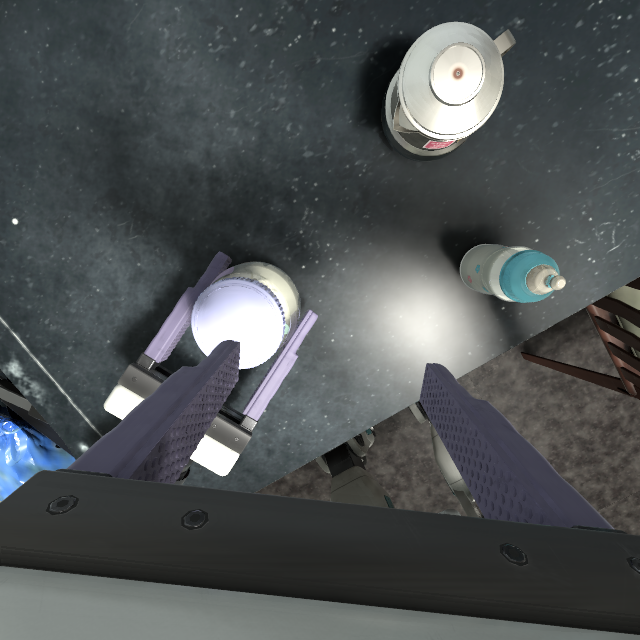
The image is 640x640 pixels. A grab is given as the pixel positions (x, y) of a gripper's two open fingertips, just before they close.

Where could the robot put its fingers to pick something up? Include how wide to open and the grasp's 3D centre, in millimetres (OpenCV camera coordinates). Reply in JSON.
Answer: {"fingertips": [[522, 311], [544, 243]], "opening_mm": 55, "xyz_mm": [171, -33, 285]}

